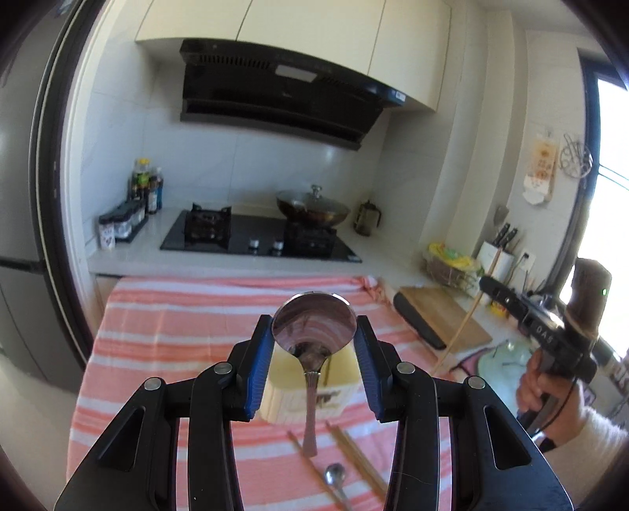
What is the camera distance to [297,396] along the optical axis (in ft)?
1.035

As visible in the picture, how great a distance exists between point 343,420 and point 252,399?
1.398 ft

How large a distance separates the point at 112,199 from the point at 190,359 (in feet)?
2.275

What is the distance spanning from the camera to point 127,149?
0.698m

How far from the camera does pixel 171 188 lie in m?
1.016

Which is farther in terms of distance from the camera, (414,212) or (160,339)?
(414,212)

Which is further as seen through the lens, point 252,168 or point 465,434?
point 252,168

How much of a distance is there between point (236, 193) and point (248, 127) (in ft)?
1.102

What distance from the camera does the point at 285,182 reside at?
3.930 feet

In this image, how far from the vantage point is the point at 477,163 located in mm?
851

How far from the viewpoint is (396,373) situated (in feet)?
0.230

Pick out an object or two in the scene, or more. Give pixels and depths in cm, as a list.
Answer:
- spoon (315, 328): 10.8 cm

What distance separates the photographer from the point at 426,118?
908mm

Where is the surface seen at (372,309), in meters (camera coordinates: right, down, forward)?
(0.195, 0.159, 0.758)

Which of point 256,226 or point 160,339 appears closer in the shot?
point 160,339

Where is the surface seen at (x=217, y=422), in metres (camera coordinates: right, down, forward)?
(-0.024, 0.041, 0.048)

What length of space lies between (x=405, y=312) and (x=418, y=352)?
15.6 centimetres

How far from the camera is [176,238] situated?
759 mm
